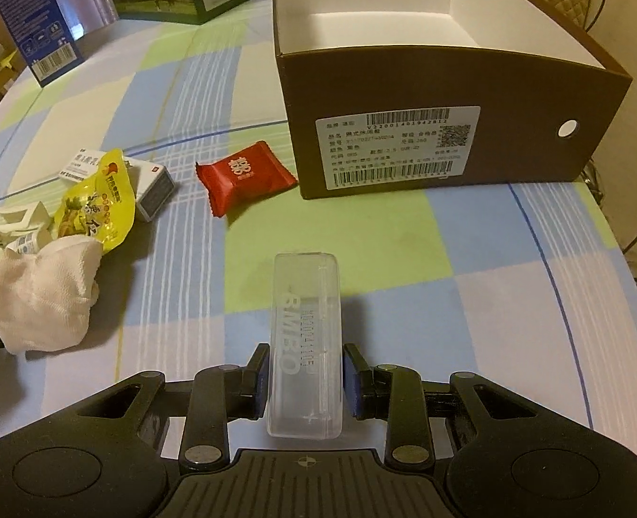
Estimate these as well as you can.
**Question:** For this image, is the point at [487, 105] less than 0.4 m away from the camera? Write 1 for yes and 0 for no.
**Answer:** 1

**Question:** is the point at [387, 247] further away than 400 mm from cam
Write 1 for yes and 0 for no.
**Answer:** 0

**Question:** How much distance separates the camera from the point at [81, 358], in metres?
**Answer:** 0.200 m

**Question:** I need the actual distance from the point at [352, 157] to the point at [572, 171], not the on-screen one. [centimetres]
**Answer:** 19.6 cm

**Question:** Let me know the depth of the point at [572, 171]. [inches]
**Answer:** 9.4 in

